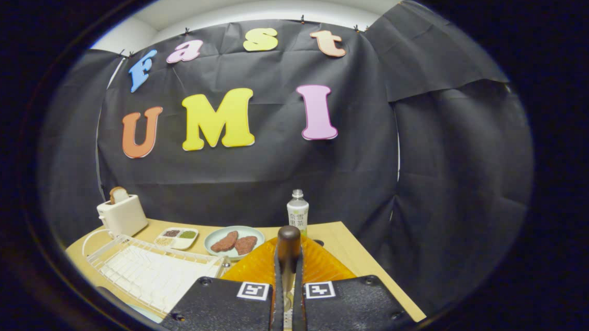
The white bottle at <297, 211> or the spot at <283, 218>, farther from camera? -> the spot at <283, 218>
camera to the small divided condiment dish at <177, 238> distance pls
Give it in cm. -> approximately 44.2 centimetres
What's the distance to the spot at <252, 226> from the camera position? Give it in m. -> approximately 0.734 metres
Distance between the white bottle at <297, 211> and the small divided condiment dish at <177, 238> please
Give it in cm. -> approximately 46.5 centimetres
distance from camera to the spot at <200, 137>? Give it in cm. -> approximately 68.2 centimetres
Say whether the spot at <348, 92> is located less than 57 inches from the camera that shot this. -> yes
